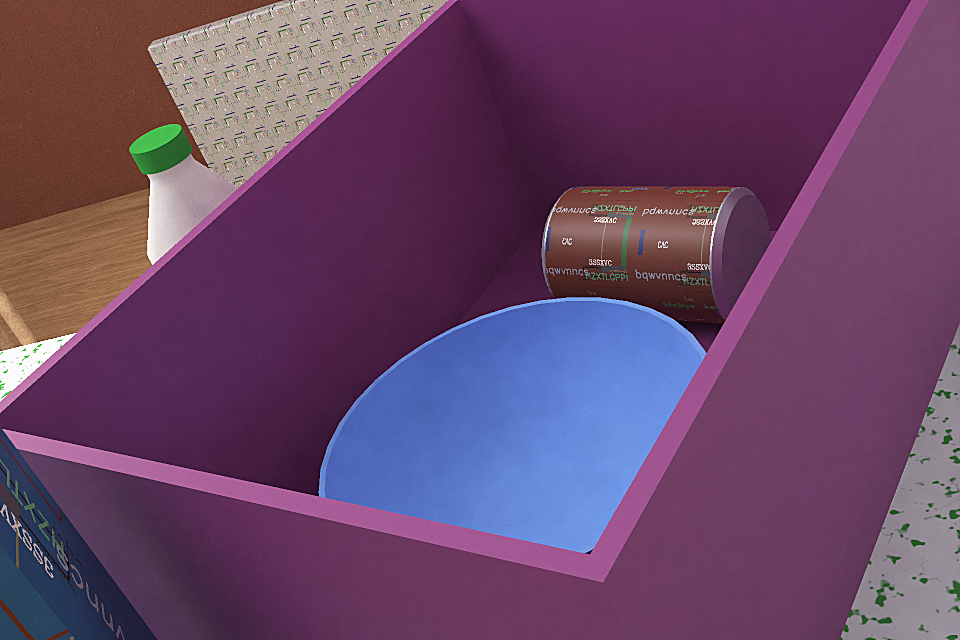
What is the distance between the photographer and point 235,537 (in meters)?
0.401

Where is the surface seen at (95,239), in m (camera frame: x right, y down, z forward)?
(-1.094, -0.229, 3.307)

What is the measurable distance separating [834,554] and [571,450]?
17.2cm

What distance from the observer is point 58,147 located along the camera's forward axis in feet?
11.247

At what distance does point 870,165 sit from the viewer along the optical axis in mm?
455

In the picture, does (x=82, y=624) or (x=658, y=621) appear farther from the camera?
(x=82, y=624)

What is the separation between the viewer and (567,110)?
722 millimetres

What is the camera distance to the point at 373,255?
0.663 meters

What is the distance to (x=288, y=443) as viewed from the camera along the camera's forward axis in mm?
617

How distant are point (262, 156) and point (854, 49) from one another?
226.1 cm

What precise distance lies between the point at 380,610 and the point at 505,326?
0.846 feet

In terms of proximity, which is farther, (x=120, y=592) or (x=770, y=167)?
(x=770, y=167)

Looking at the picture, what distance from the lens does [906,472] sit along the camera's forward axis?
52.2 centimetres

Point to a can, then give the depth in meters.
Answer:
(656, 247), 0.615 meters

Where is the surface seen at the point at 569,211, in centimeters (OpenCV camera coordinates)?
(5.0, -6.1, 65.3)

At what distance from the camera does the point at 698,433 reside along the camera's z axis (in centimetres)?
34.2

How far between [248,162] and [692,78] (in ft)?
7.227

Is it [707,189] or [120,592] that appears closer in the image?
[120,592]
